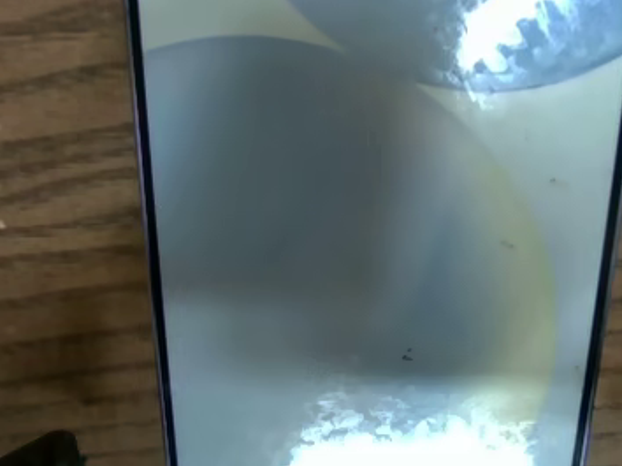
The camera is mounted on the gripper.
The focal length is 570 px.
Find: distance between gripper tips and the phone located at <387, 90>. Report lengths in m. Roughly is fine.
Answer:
0.06 m
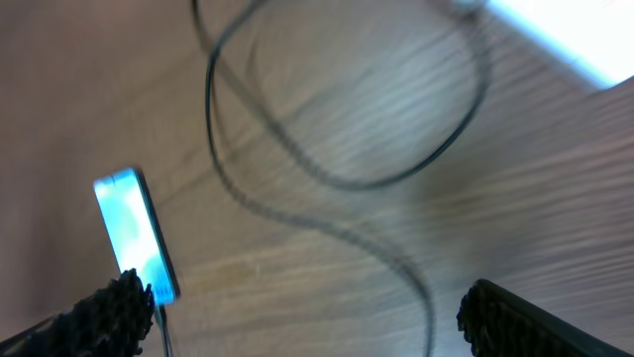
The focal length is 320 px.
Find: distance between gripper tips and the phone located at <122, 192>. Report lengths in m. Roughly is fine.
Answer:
0.35 m
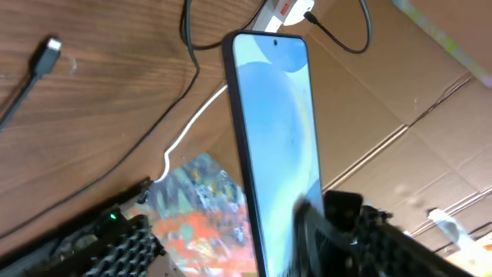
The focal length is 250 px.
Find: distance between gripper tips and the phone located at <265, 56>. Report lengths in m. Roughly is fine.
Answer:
0.09 m
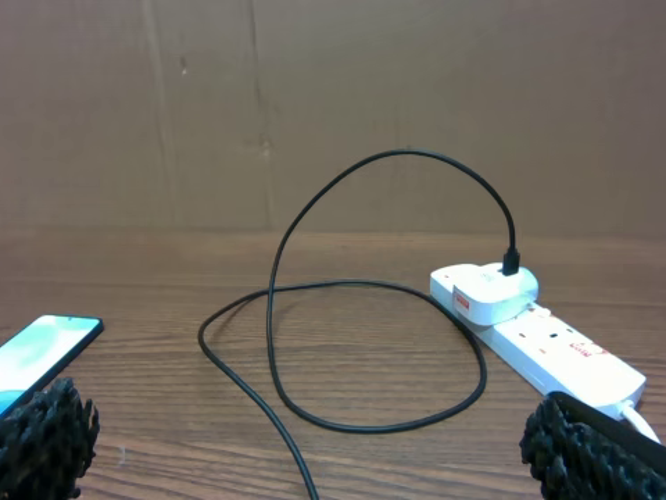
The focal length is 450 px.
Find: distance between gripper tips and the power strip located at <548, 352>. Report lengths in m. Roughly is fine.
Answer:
0.32 m
